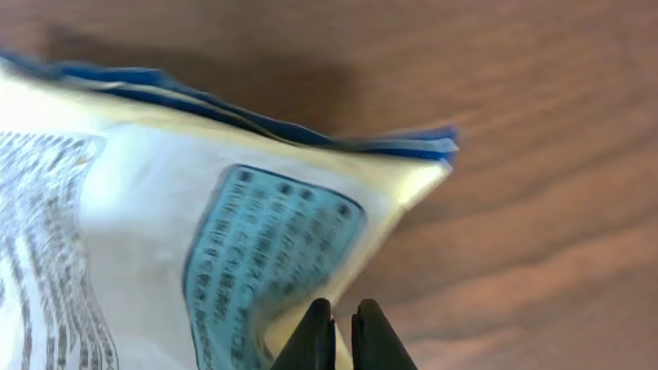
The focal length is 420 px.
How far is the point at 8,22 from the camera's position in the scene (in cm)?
15.4

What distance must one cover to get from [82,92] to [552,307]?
0.634 ft

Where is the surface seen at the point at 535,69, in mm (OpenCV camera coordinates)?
(92, -52, 182)

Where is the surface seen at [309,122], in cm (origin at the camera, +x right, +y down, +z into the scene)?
(-0.7, -2.4, 16.2)

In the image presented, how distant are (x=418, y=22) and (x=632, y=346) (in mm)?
158

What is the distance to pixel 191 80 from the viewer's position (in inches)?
6.26

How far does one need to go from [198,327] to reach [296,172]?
61mm

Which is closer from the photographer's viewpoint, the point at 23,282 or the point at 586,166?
the point at 23,282

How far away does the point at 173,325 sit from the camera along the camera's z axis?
0.465 ft

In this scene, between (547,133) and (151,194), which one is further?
(547,133)

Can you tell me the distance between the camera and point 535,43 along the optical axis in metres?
0.185

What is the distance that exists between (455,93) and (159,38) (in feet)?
0.394

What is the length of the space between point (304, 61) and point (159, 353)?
11.8 cm

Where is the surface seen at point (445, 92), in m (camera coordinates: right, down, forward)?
(0.049, -0.039, 0.174)

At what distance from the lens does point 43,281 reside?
139mm

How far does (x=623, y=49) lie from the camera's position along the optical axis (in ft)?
0.629

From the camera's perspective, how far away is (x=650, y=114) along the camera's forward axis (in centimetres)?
18.7

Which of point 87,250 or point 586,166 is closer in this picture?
point 87,250

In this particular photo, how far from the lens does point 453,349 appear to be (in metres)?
0.154

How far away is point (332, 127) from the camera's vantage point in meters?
0.163

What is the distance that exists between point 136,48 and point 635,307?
222 mm
